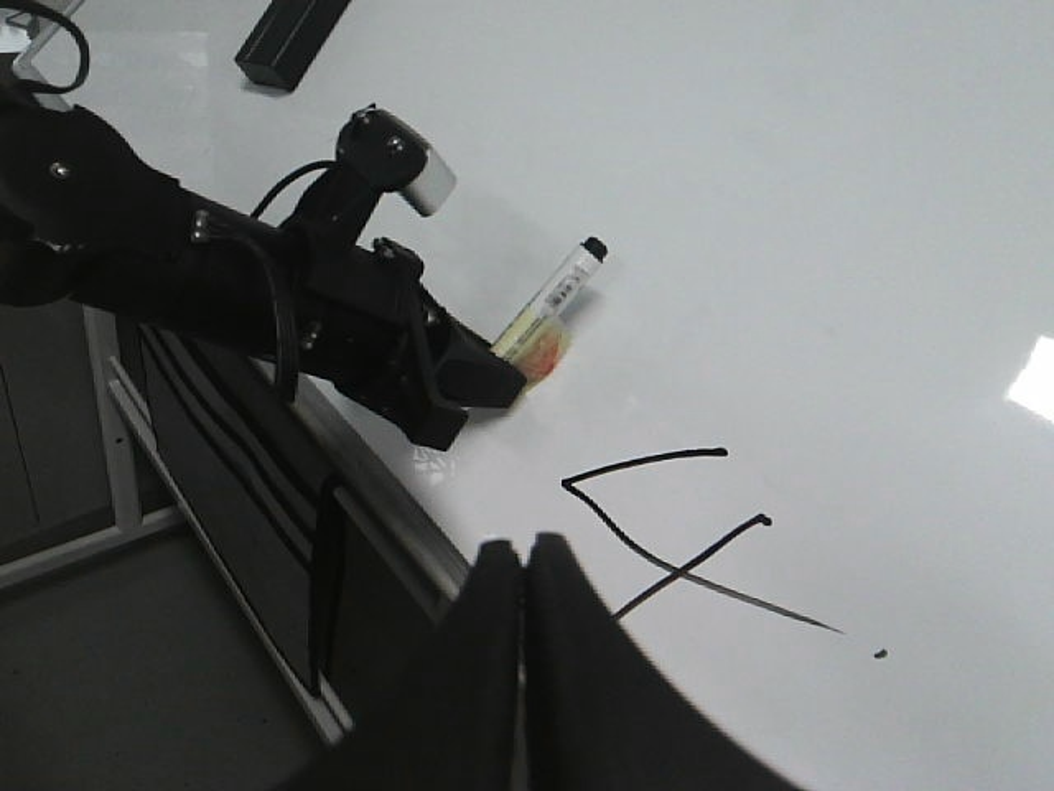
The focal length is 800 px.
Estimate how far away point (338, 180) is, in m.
0.34
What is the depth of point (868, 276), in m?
0.38
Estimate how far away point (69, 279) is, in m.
0.29
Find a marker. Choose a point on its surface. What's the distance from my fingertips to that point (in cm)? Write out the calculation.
Where the fingertips would meet: at (538, 597), depth ≈ 11.7 cm
Marker: at (583, 262), depth ≈ 42.0 cm
Forward = object depth - fingertip depth = 42.0 - 11.7 = 30.3 cm
Right of the fingertips ≈ 2.5 cm
Down from the fingertips ≈ -9.2 cm
Distance = sqrt(forward^2 + right^2 + down^2) = sqrt(30.3^2 + 2.5^2 + (-9.2)^2) = 31.8 cm
